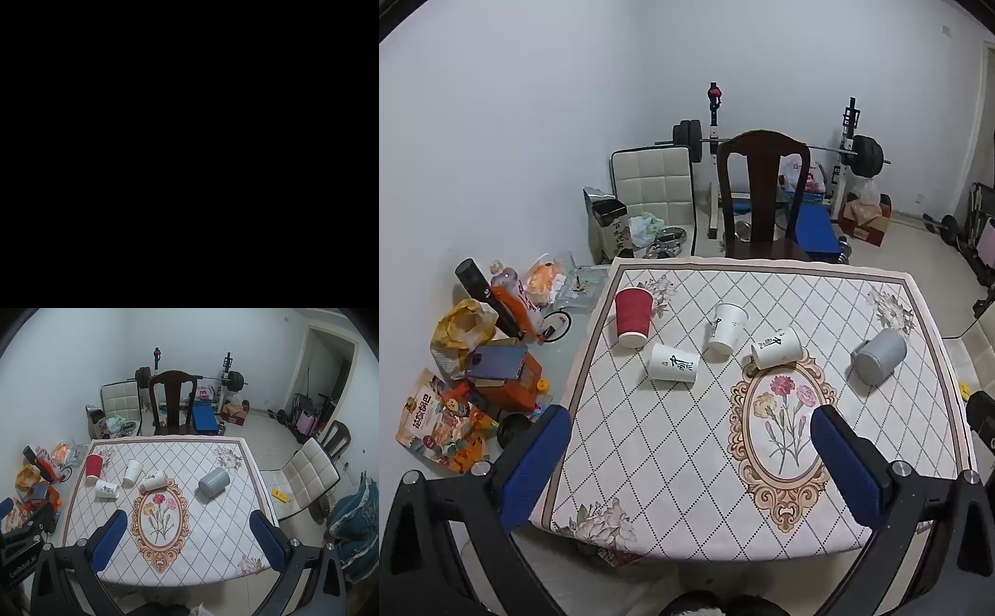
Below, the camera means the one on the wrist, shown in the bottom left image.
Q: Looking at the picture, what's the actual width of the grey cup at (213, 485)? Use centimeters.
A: around 8.3 cm
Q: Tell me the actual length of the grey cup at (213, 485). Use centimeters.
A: around 12.2 cm
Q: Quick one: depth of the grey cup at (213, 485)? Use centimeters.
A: around 51.9 cm
